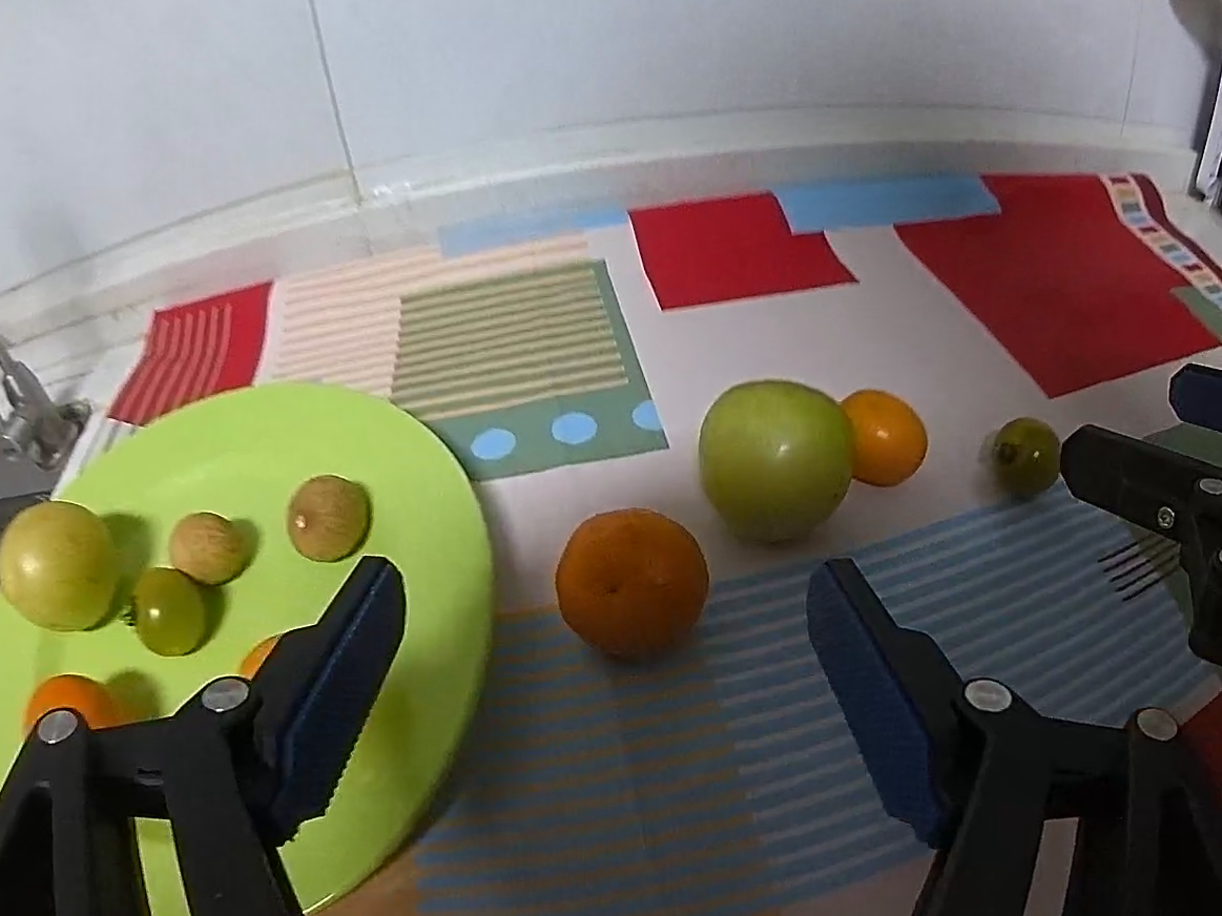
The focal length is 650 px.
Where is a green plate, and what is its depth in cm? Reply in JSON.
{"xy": [235, 453], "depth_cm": 23.6}
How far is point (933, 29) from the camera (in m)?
0.324
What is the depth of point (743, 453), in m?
0.180
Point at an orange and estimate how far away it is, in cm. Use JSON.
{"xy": [633, 576], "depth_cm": 15.9}
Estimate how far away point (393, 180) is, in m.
0.340
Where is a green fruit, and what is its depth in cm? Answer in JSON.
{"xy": [772, 438], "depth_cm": 17.8}
